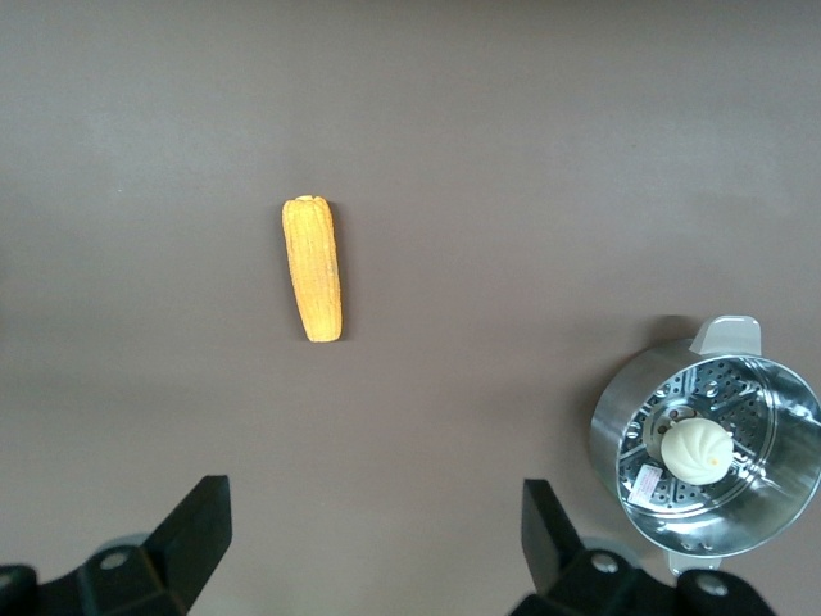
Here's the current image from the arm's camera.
What planar move lines the claw up with the corn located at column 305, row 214, no forward motion?
A. left: 95 mm; up: 116 mm
B. right: 95 mm; down: 116 mm
C. right: 95 mm; up: 116 mm
D. left: 95 mm; down: 116 mm

A

Compute the depth of the corn in camera coordinates.
A. 502 mm
B. 239 mm
C. 726 mm
D. 346 mm

A

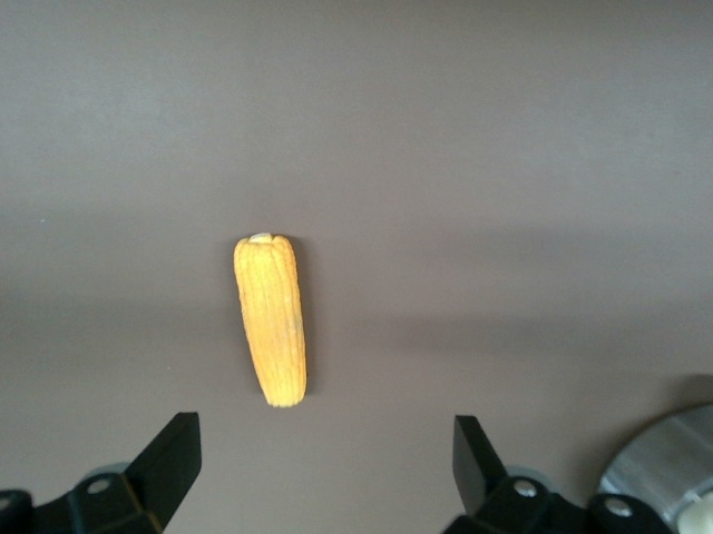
What planar move lines the claw up with the corn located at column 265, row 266, no forward motion?
A. left: 62 mm; down: 40 mm
B. left: 62 mm; up: 40 mm
C. right: 62 mm; up: 40 mm
D. right: 62 mm; down: 40 mm

B

Compute the depth of the corn in camera coordinates.
A. 345 mm
B. 587 mm
C. 203 mm
D. 119 mm

A

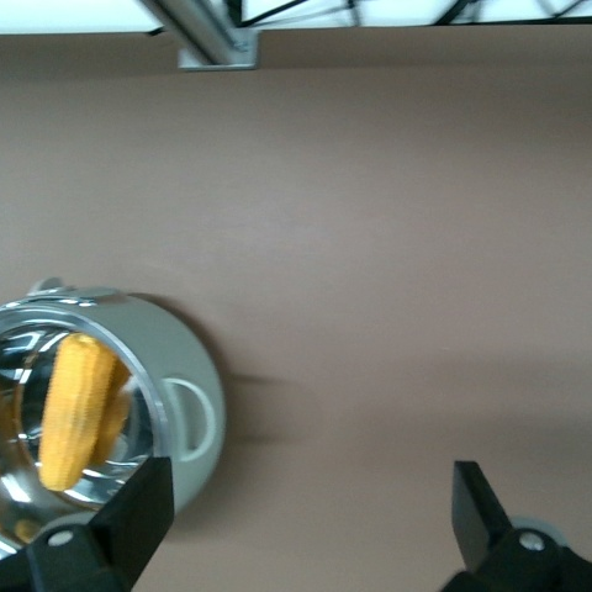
Compute the depth of the corn located at column 83, row 369 in camera coordinates.
A. 432 mm
B. 714 mm

A

